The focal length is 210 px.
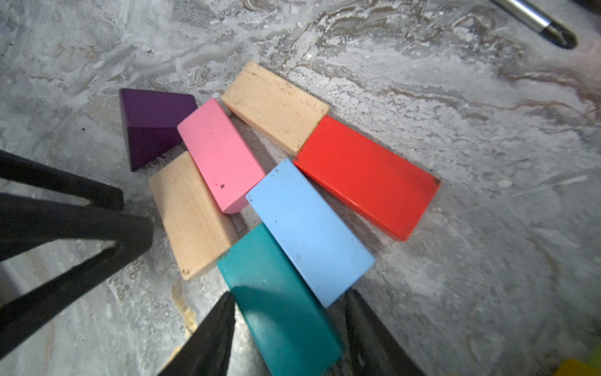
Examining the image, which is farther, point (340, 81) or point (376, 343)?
point (340, 81)

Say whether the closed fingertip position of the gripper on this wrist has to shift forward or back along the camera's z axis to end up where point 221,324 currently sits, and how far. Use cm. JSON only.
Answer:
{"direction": "back", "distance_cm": 1.9}

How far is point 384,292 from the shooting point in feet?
0.305

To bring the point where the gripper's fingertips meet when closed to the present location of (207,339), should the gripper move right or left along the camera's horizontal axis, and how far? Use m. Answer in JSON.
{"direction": "left", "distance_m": 0.027}

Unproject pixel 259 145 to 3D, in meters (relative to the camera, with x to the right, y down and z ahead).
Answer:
(-0.019, -0.021, 0.124)

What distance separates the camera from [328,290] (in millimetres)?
85

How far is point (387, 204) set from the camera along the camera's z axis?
89mm

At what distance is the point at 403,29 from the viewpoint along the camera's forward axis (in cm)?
12.3

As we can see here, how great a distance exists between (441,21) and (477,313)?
0.460ft

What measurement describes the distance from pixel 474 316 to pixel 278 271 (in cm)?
8.1

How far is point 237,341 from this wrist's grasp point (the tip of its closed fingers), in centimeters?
3.2

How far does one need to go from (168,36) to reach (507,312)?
24.9 centimetres

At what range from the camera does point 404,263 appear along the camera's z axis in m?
0.094

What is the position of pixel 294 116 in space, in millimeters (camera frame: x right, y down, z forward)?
(1, -32, 108)

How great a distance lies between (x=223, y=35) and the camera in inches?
5.91

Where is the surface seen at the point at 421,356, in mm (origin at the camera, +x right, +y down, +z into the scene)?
(53, 65, 85)

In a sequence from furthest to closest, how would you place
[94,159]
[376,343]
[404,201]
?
[94,159]
[404,201]
[376,343]

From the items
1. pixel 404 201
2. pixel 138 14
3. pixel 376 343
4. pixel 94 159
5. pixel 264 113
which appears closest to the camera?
pixel 376 343

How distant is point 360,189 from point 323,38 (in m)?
0.097

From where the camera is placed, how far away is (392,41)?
12.3 centimetres

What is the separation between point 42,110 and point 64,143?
4.4 cm

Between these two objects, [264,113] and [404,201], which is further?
[264,113]

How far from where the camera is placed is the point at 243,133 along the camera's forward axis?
0.127 meters

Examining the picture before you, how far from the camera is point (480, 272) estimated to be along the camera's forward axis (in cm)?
8.8

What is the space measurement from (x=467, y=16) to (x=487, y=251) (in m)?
0.118

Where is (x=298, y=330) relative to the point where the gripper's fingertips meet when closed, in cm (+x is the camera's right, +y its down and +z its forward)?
(0.2, 0.3, -1.3)
